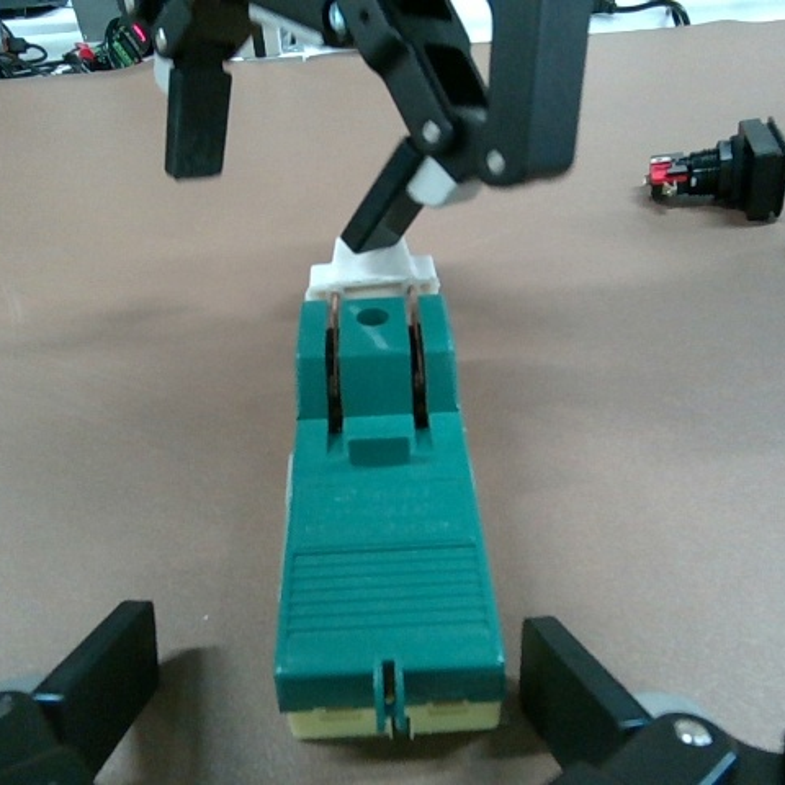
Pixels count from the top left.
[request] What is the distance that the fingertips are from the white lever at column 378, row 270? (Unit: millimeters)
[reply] 105 mm
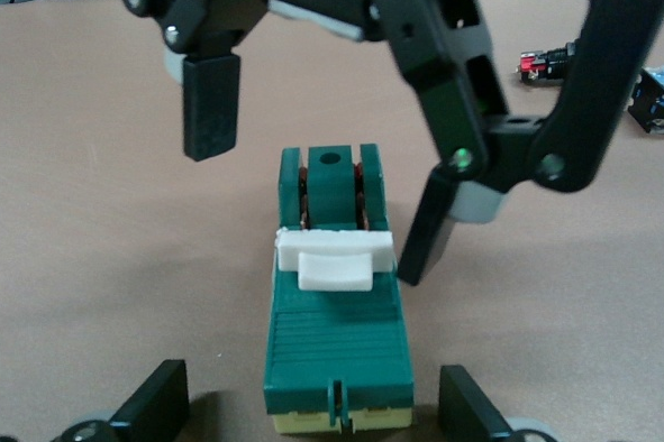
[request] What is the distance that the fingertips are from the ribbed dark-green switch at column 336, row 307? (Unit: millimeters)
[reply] 42 mm
